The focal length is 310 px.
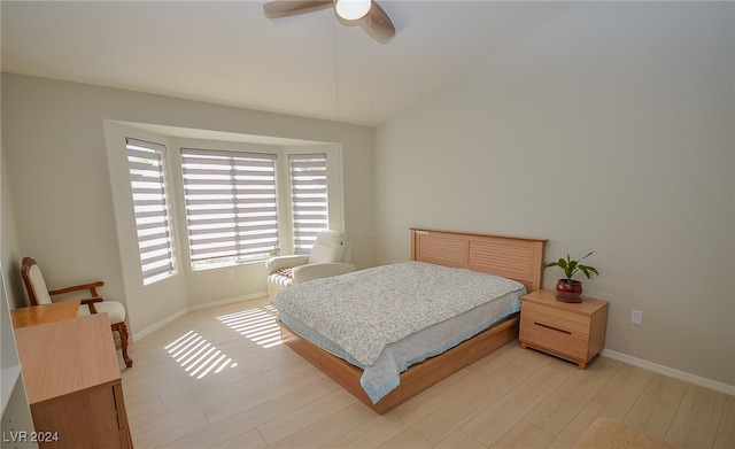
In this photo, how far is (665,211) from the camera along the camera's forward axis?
2.44 meters

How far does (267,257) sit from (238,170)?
1.36 meters

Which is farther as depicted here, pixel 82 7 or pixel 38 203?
pixel 38 203

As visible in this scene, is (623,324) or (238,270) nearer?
(623,324)

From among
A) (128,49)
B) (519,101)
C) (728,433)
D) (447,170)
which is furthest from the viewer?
(447,170)

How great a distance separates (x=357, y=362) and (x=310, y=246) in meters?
2.95

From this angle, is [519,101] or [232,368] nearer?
[232,368]

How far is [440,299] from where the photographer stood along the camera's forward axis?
104 inches

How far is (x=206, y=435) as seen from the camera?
1.94 meters

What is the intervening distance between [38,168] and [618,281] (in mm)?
5170

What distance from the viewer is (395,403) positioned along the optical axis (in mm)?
2160

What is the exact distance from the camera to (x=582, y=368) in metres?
2.58

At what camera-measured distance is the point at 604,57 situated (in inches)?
104

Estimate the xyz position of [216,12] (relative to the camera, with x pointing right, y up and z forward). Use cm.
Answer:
(-112, 157, 228)

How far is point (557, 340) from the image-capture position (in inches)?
105

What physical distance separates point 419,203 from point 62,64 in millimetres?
3852

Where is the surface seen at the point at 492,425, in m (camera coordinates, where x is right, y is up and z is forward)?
(0.80, -1.29, 1.97)

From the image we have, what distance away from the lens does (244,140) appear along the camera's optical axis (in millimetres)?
4188

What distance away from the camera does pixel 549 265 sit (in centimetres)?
279

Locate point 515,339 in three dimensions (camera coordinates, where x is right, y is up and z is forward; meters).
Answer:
(1.49, -1.16, 3.11)

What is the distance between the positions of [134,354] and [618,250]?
14.9 ft

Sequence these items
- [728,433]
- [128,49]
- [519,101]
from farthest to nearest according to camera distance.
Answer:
[519,101]
[128,49]
[728,433]

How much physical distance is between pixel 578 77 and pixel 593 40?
0.30 m
